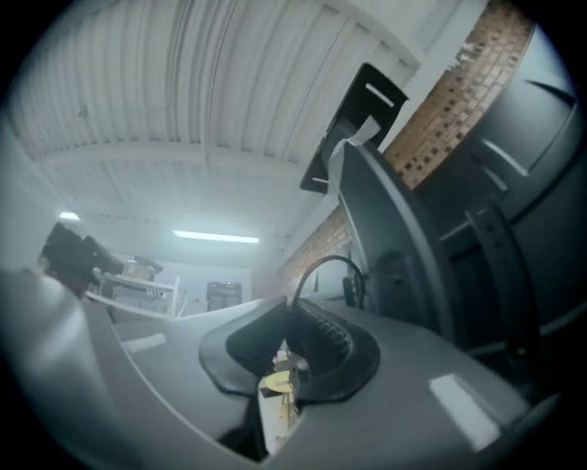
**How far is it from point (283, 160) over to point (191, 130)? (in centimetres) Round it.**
About 95 centimetres, straight-line.

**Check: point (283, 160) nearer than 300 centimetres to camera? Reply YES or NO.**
YES

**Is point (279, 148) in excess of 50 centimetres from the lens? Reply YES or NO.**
YES

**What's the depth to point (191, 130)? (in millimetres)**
Depth: 927 millimetres.

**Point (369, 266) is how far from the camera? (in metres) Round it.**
It's roughly 0.13 metres from the lens.

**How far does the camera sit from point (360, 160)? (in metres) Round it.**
Its depth is about 0.14 metres.

